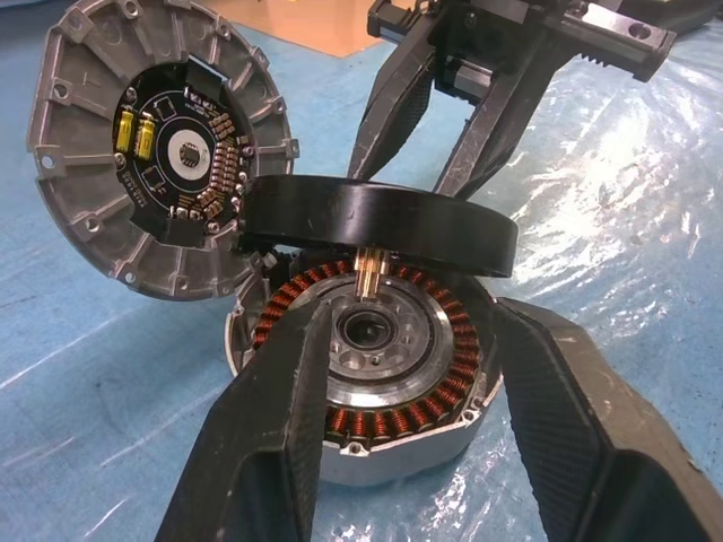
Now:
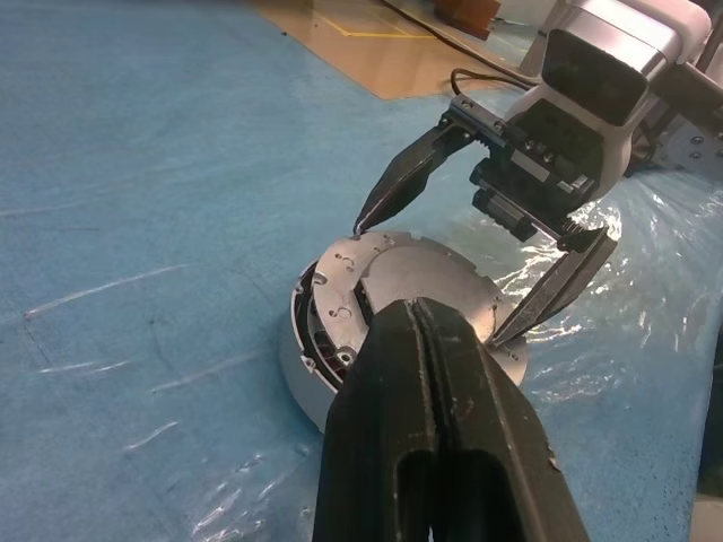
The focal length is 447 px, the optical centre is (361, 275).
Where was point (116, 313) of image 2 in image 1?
[58, 385]
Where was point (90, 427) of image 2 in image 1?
[36, 526]
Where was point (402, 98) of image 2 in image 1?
[363, 50]
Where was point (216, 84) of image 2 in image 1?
hidden
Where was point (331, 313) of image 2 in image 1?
moved
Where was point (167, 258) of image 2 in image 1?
[110, 307]
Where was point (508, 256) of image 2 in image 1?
[510, 192]
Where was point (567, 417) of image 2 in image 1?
hidden
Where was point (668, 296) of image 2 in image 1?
[716, 184]
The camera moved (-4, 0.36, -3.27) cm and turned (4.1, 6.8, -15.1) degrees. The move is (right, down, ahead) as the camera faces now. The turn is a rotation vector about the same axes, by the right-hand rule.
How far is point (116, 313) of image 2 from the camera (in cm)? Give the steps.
Match in image 1: (58, 385)
Lens distortion: small
With the camera's turn undone = (58, 385) rotated by (-4.1, -6.8, 15.1) degrees = (-57, 331)
Disparity in x = -57 - 116 = -173 px
Pixels from centre = -57 - 361 = -418 px
Depth = (focal length × move right - pixels from centre × move ahead) / disparity = (447 × (-4) - (-418) × (-3.27)) / (-173) = (-1788 - 1366.86) / (-173) = -3154.86 / (-173) = 18.2 cm
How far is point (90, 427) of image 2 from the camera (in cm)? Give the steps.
Match in image 1: (36, 526)
Lens distortion: small
With the camera's turn undone = (36, 526) rotated by (-4.1, -6.8, 15.1) degrees = (-139, 484)
Disparity in x = -139 - 90 = -229 px
Pixels from centre = -139 - 361 = -500 px
Depth = (focal length × move right - pixels from centre × move ahead) / disparity = (447 × (-4) - (-500) × (-3.27)) / (-229) = (-1788 - 1635) / (-229) = -3423 / (-229) = 14.9 cm
